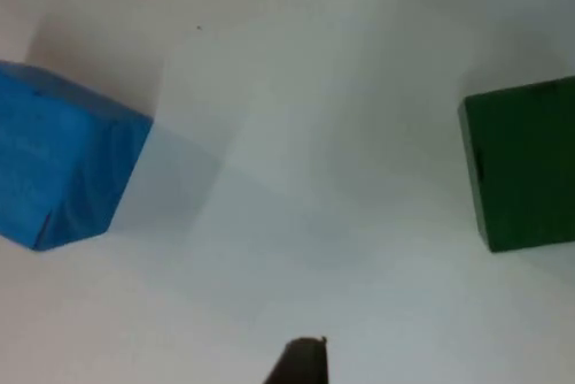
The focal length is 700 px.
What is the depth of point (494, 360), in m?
0.260
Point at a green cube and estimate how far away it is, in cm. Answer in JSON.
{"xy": [552, 158], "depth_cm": 20.7}
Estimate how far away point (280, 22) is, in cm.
26.0
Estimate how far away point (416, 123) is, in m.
0.258
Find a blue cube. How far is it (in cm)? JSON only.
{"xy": [60, 155], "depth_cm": 22.1}
